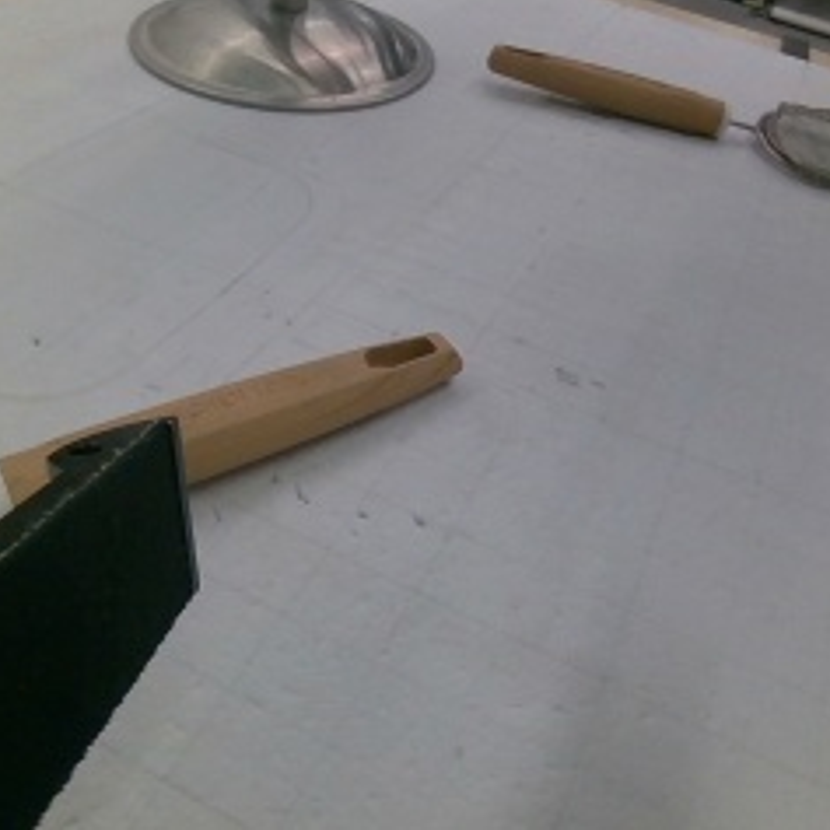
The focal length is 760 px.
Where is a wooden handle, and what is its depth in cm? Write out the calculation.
Pixel: (642, 99)
Endpoints: (493, 56), (722, 122)
Span in the image = √((722 − 493)² + (122 − 56)²) = 238 px
Physical span ≈ 11.8 cm
Distance from the camera = focal length × physical span / span in the image = 760 × 11.8 / 238 = 37.7 cm
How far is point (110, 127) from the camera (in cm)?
30.5
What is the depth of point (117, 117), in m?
0.312
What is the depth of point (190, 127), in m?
0.315
